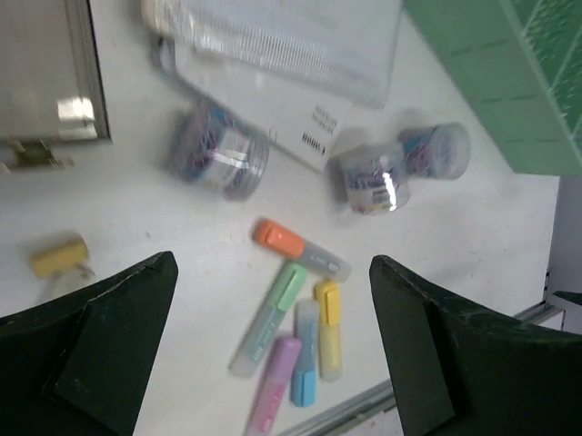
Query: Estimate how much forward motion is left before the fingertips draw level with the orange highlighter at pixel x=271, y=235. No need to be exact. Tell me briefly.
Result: The orange highlighter at pixel x=271, y=235: 106 millimetres.
